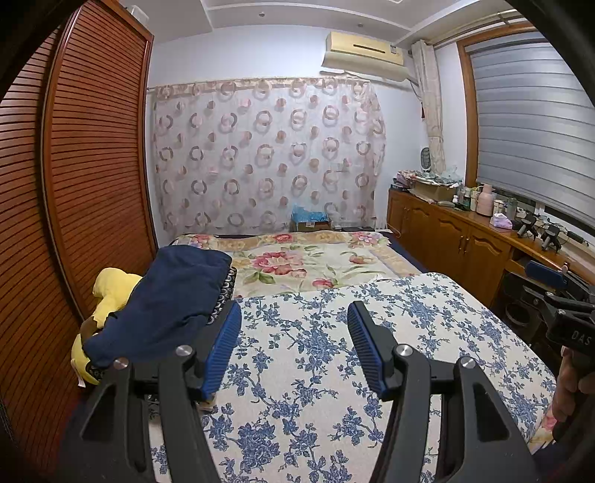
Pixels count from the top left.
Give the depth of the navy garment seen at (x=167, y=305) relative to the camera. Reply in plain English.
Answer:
The range from the camera to the navy garment seen at (x=167, y=305) is 12.2 in.
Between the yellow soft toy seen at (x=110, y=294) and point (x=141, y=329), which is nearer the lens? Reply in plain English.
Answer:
Of point (x=141, y=329) and the yellow soft toy seen at (x=110, y=294), nearest the camera position is point (x=141, y=329).
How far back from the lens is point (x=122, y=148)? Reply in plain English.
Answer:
The distance between the lens and point (x=122, y=148) is 30.6 in.
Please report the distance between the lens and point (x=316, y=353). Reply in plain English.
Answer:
The picture puts point (x=316, y=353) at a depth of 12.9 in.
